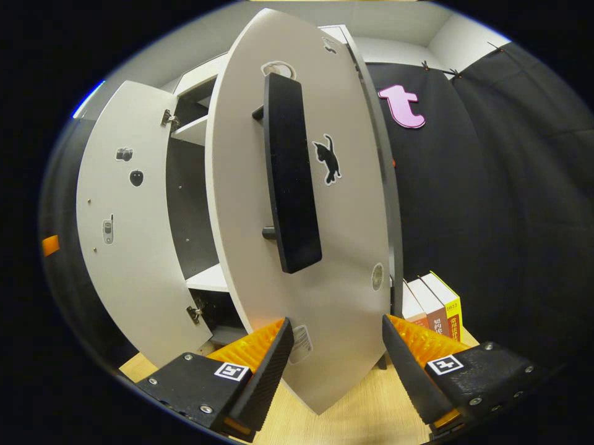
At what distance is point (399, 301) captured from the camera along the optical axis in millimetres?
303

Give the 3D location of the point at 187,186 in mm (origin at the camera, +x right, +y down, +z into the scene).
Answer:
(-345, -126, 536)

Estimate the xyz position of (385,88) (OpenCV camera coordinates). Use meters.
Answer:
(0.392, -0.765, 0.690)

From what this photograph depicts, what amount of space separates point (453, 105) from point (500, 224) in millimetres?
729

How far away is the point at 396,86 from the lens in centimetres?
67.2

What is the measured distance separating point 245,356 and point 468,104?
51.27 inches

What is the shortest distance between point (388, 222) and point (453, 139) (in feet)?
2.518

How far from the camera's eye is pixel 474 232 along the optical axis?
59.4 cm

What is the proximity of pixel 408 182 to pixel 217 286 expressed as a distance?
772 millimetres

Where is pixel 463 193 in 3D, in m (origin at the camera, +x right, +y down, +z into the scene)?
(0.697, -0.149, 0.609)

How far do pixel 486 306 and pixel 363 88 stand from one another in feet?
3.778

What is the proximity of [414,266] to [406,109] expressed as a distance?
81.7cm

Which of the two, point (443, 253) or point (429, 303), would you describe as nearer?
point (429, 303)

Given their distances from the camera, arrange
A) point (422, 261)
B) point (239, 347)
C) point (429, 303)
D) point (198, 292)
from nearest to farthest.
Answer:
point (239, 347), point (429, 303), point (198, 292), point (422, 261)

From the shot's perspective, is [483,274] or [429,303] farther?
[483,274]

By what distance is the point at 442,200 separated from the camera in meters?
0.642

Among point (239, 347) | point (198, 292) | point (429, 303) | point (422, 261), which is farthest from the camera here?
point (422, 261)

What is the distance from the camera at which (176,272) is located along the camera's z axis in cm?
44.0

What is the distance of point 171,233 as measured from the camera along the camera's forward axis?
1.480ft

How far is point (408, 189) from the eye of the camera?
68.0 centimetres

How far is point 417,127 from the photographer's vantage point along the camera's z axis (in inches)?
25.86

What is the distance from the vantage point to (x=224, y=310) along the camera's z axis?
613mm
